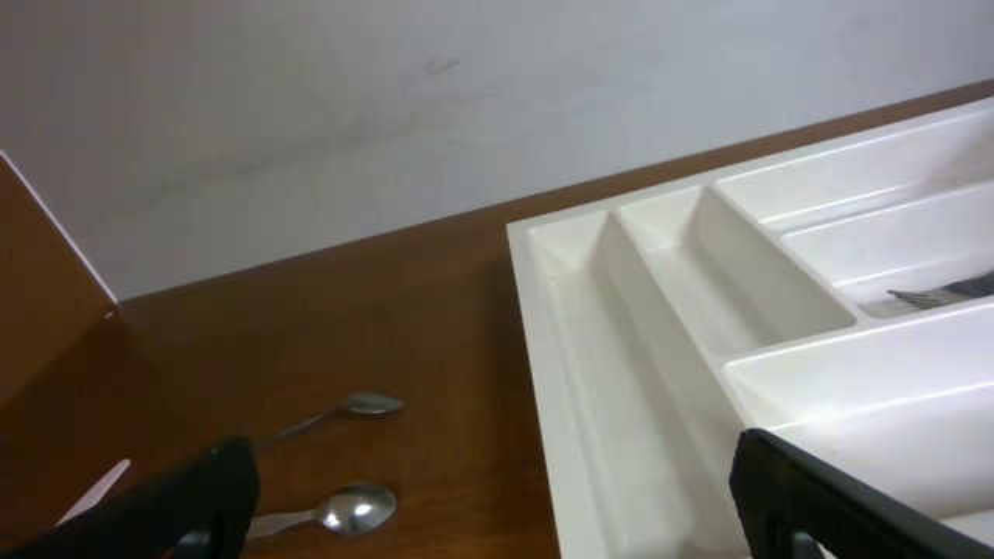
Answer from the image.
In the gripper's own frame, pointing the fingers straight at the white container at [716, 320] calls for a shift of 16 centimetres to the right and 11 centimetres down.
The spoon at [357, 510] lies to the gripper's left.
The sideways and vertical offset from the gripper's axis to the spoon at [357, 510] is 8 centimetres to the left and 17 centimetres down.
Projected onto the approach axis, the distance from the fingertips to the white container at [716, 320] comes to 24 centimetres.
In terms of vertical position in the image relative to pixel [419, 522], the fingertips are further up.
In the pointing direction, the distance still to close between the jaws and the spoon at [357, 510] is 12 centimetres.
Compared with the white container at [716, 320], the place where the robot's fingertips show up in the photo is lower.
